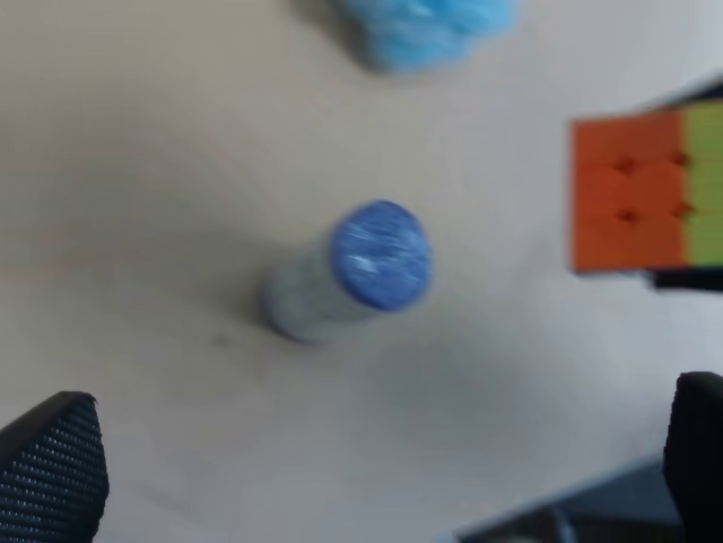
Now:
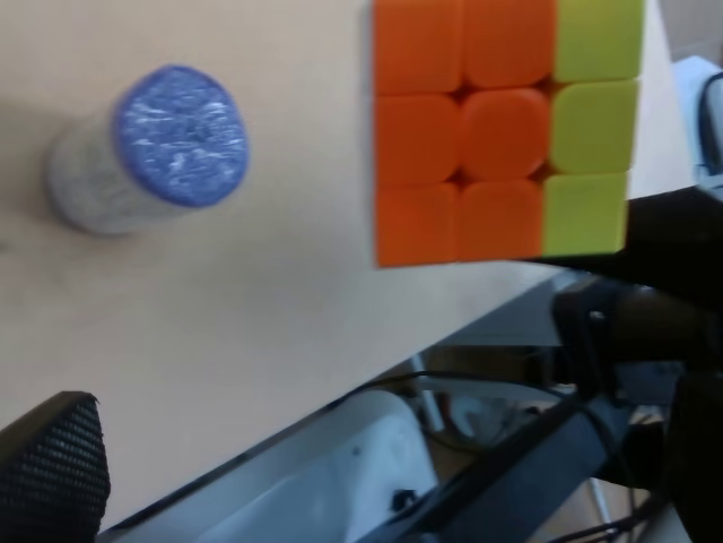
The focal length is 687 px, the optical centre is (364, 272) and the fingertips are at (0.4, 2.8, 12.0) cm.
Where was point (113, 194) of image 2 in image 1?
[319, 298]
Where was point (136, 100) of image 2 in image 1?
[351, 223]
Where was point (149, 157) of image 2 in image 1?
[355, 267]
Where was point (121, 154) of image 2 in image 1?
[334, 264]
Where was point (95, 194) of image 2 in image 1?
[303, 298]
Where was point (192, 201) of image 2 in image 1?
[383, 305]
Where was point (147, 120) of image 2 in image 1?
[357, 239]
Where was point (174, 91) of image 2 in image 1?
[380, 219]
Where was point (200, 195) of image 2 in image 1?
[389, 299]
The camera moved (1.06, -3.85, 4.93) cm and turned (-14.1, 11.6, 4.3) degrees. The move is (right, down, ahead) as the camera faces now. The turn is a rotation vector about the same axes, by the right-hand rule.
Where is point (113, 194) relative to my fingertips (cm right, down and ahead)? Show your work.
Match in image 1: (319, 298)
Lens distortion: small
With the camera's turn undone = (319, 298) rotated by (14.1, -11.6, -4.3) degrees = (168, 133)
Disparity in y = 133 − 194 = -61 px
Pixels from centre = 133 − 272 = -139 px
Depth = (focal length × move down − pixels from centre × move ahead) ÷ disparity = (687 × (-3.85) − (-139) × 4.93) ÷ (-61) = (-2644.95 − (-685.27)) ÷ (-61) = -1959.68 ÷ (-61) = 32.1 cm
Right of the camera = (x − centre x) × depth ÷ focal length = (113 − 364) × 32.1 ÷ 687 = -11.7 cm
Down from the camera = (y − centre y) × depth ÷ focal length = (194 − 272) × 32.1 ÷ 687 = -3.6 cm
Offset = (right, down, depth) − fingertips = (-11.7, -3.6, 32.1) − (0.4, 2.8, 12.0) = (-12.1, -6.4, 20.1) cm
If I closed now, would that point be between the fingertips? no
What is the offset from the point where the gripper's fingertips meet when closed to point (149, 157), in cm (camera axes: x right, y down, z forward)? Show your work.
Match in image 1: (355, 267)
Lens distortion: small
With the camera's turn undone = (355, 267) rotated by (14.1, -11.6, -4.3) degrees = (203, 98)
Disparity in y = 98 − 157 = -59 px
Pixels from centre = 98 − 272 = -174 px
Depth = (focal length × move down − pixels from centre × move ahead) ÷ disparity = (687 × (-3.85) − (-174) × 4.93) ÷ (-59) = (-2644.95 − (-857.82)) ÷ (-59) = -1787.13 ÷ (-59) = 30.3 cm
Right of the camera = (x − centre x) × depth ÷ focal length = (149 − 364) × 30.3 ÷ 687 = -9.5 cm
Down from the camera = (y − centre y) × depth ÷ focal length = (157 − 272) × 30.3 ÷ 687 = -5.1 cm
Offset = (right, down, depth) − fingertips = (-9.5, -5.1, 30.3) − (0.4, 2.8, 12.0) = (-9.9, -7.9, 18.3) cm
If I closed now, would that point be between the fingertips? no
